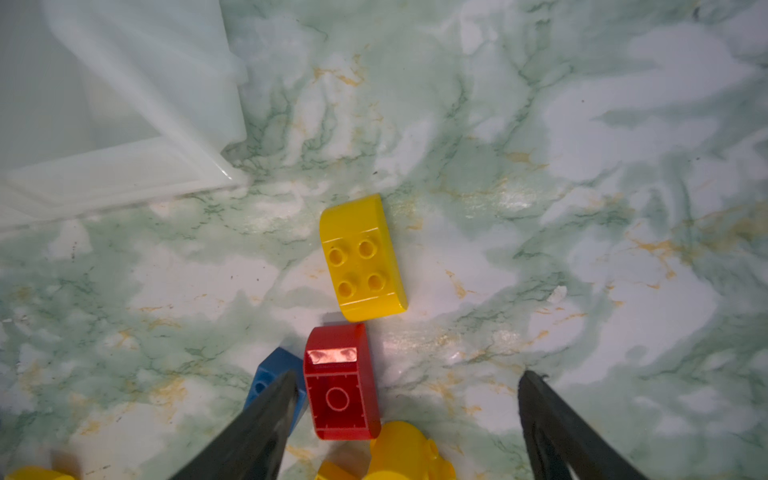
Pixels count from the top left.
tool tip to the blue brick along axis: 5.3cm.
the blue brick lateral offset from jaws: 6.9cm to the left.
